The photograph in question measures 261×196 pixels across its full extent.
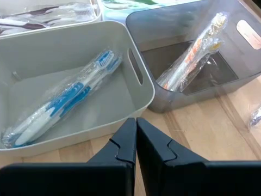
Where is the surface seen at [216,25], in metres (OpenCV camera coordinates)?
(0.137, -0.116, 0.287)

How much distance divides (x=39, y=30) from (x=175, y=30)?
0.220 meters

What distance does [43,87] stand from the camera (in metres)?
0.268

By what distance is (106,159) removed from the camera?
6.0 cm

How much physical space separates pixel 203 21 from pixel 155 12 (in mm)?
97

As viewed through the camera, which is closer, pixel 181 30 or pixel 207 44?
pixel 207 44

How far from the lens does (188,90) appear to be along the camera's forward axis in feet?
0.975

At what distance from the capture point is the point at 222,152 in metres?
0.255

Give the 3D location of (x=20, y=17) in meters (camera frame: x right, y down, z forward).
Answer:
(-0.184, -0.133, 0.282)

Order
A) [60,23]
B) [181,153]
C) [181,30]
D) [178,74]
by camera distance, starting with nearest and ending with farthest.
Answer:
1. [181,153]
2. [178,74]
3. [60,23]
4. [181,30]

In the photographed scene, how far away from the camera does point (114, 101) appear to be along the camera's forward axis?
26.9 centimetres

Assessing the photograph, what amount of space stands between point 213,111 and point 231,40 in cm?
12.4

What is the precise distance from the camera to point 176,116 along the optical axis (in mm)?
274

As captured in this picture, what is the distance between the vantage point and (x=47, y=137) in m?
0.235

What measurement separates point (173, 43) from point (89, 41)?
0.551ft

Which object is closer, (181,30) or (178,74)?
(178,74)

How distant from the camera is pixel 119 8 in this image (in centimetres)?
34.2

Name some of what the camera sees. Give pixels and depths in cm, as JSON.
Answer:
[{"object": "smoky bin", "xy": [204, 54], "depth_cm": 28.7}, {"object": "orange-accented wrapped brush", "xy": [194, 51], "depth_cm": 26.7}]
